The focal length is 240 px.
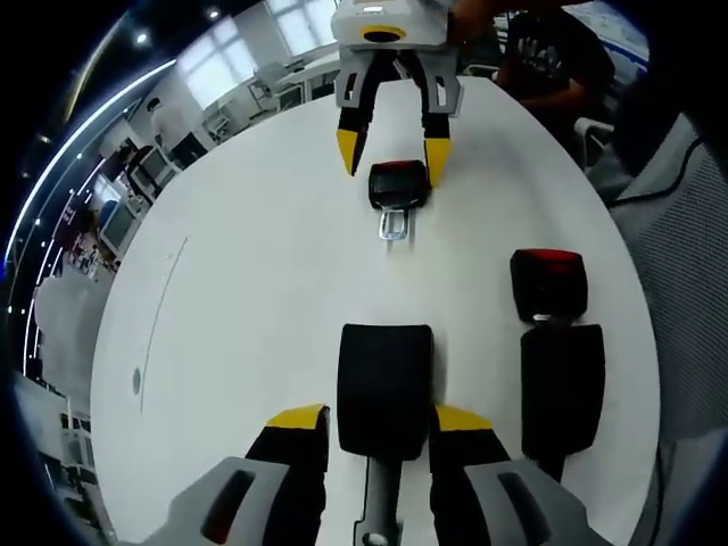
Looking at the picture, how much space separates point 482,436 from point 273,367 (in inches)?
5.92

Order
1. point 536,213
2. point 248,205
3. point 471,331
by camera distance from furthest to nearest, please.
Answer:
point 248,205, point 536,213, point 471,331

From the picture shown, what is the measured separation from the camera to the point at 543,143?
20.6cm

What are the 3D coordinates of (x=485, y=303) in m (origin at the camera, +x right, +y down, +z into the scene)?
(0.073, 0.009, 0.150)

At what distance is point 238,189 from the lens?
0.306 metres

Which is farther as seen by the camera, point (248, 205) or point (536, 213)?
point (248, 205)

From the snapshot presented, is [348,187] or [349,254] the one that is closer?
[349,254]

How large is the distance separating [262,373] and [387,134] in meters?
0.304

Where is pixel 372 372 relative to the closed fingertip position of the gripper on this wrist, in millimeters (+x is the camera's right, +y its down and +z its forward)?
(-5, -17, 2)

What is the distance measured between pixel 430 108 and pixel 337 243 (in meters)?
0.139

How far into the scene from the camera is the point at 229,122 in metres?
2.569

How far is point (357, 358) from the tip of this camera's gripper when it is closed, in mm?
27

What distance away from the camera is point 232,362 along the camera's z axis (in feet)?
0.575

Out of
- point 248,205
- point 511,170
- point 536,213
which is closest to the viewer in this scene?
point 536,213

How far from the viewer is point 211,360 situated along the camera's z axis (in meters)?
0.182

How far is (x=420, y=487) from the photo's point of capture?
0.356 feet

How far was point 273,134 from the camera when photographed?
1.303ft

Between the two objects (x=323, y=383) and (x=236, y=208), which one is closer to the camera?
(x=323, y=383)

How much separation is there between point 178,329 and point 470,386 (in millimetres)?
303

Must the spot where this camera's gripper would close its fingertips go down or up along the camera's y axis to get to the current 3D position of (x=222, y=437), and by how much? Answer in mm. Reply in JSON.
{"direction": "down", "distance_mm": 67}

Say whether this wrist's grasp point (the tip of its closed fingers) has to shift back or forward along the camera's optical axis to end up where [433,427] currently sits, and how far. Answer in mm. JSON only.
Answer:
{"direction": "back", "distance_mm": 30}

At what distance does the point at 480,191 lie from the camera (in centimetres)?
19.1

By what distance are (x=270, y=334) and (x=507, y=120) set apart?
392 millimetres

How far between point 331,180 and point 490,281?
195 mm

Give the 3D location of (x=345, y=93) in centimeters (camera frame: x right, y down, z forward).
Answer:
(-2.6, -16.5, 15.2)

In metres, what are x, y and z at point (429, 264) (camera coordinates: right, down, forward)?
(0.039, -0.019, 0.172)

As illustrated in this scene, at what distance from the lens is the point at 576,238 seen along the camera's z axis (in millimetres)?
150
